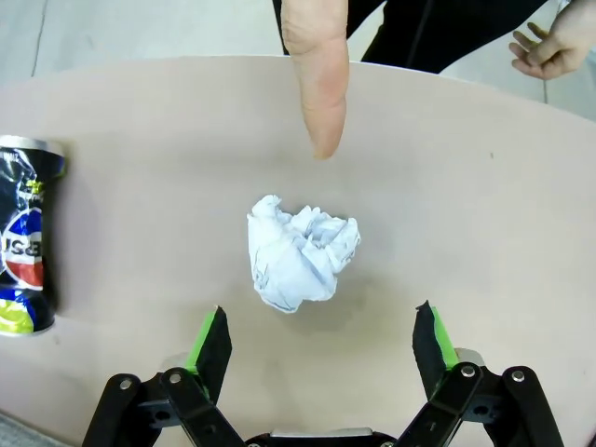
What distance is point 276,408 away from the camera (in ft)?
0.60

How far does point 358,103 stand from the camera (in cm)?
17.9

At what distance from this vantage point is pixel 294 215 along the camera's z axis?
0.592 ft

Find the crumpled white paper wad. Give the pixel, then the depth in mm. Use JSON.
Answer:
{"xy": [300, 253], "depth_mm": 160}

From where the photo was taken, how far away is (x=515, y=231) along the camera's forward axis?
18.5cm

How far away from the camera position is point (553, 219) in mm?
185

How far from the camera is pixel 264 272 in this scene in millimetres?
162

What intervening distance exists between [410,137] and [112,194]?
0.18 meters

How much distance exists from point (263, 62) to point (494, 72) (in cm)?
126.4

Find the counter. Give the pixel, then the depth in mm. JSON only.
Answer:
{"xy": [484, 205], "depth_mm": 183}

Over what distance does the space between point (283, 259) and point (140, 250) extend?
0.282ft

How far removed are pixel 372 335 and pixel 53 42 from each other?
64.02 inches

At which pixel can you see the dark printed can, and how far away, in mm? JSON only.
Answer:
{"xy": [23, 234], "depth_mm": 139}

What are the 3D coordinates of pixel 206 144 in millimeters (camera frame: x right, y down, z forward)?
(-53, -46, 178)

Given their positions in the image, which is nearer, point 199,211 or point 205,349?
point 205,349

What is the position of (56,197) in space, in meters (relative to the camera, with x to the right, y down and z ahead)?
(-0.157, -0.020, 0.176)

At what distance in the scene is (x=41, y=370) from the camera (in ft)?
0.59

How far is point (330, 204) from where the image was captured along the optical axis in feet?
0.59

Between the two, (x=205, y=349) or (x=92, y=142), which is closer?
(x=205, y=349)
